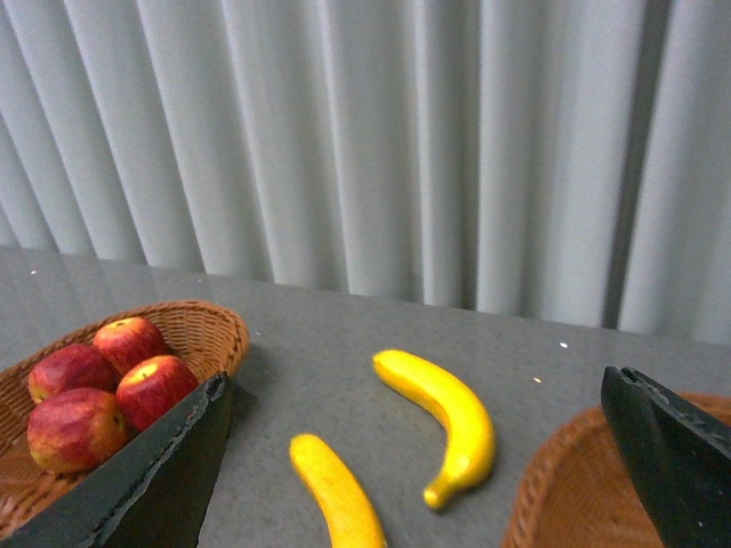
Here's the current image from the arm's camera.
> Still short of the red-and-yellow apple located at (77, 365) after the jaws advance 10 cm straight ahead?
Yes.
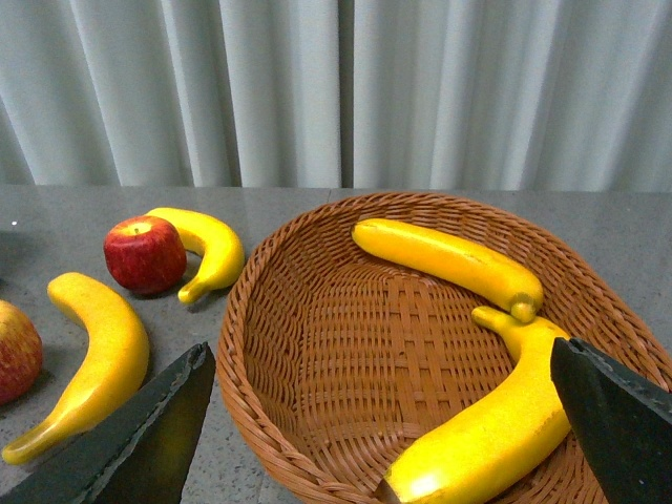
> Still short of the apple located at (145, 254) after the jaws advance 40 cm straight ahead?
No.
